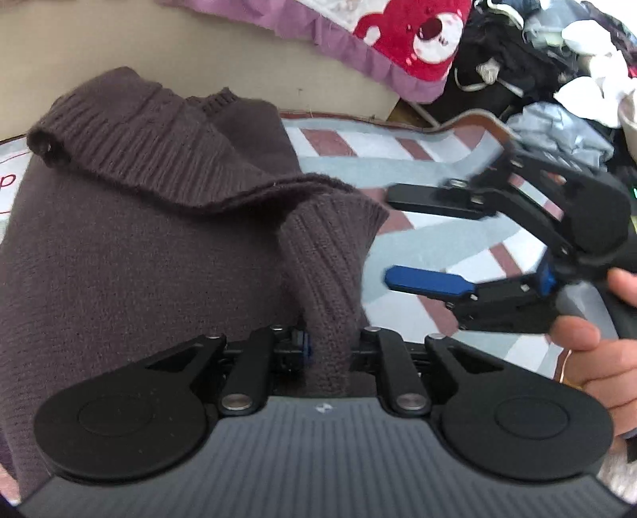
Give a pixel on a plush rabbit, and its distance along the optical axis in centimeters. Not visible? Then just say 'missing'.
missing

